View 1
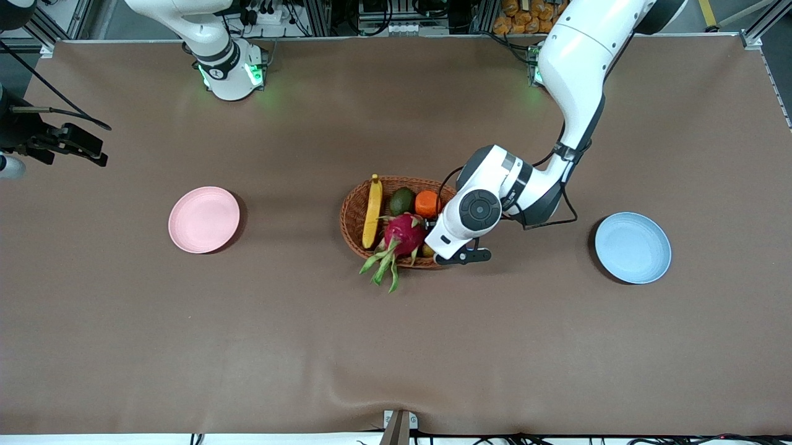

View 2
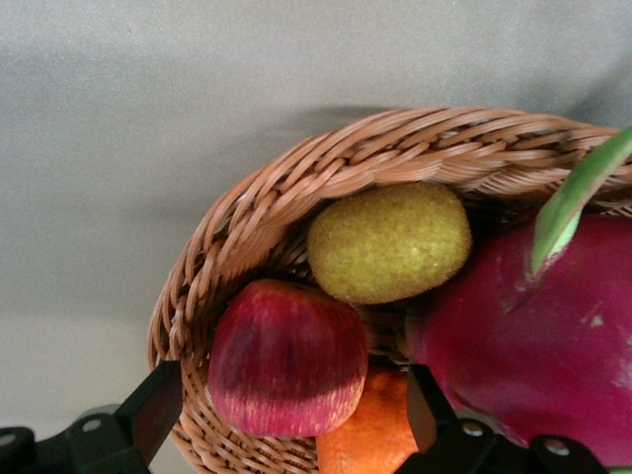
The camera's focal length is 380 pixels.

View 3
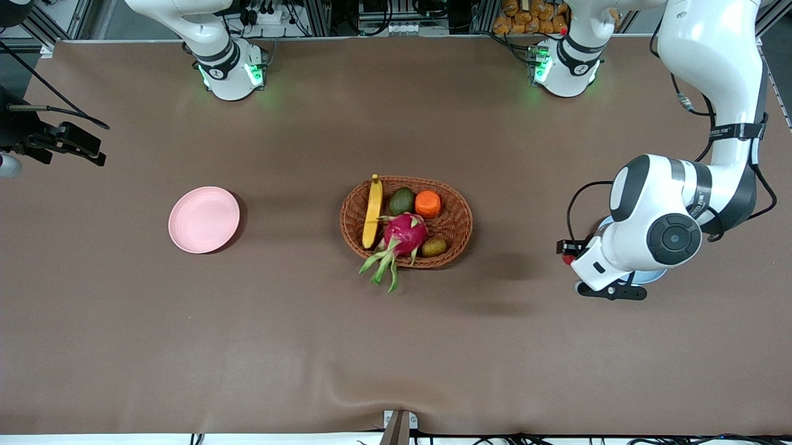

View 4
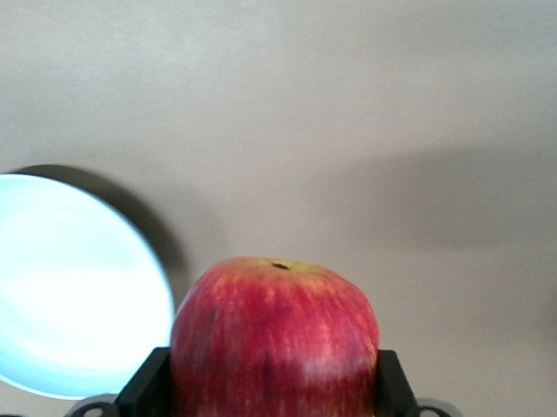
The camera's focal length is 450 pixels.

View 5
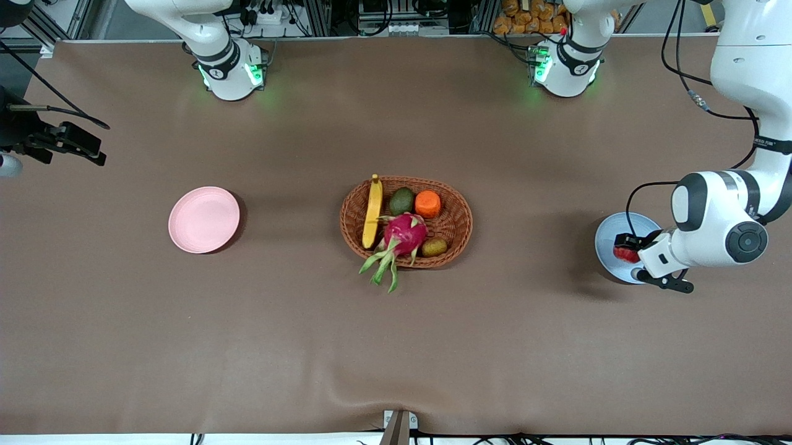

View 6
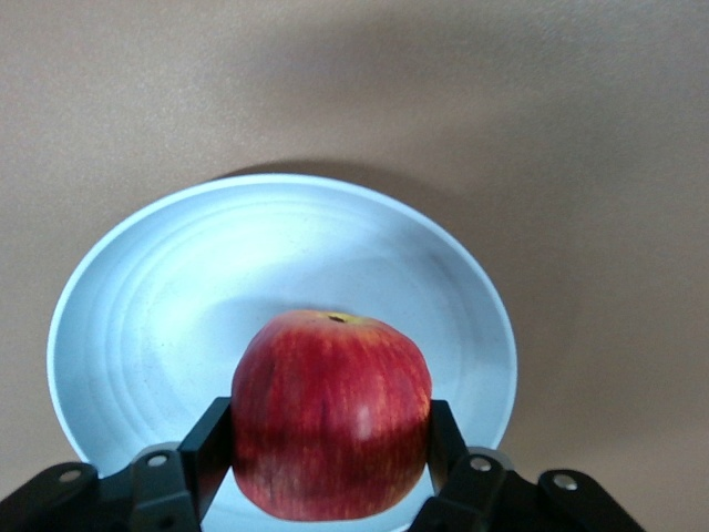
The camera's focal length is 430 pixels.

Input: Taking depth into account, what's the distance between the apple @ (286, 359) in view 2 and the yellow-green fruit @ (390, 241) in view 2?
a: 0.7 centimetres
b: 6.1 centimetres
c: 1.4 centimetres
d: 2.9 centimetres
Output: b
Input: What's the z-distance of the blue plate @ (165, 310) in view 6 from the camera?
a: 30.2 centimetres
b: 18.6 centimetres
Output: b
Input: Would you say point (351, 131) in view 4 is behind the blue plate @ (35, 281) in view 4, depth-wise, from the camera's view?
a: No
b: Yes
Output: a
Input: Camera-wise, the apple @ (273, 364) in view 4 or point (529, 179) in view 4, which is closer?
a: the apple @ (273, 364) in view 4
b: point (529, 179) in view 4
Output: a
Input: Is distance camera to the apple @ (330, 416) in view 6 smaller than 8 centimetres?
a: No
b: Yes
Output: a
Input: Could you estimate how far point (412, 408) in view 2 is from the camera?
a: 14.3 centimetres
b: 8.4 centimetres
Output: a
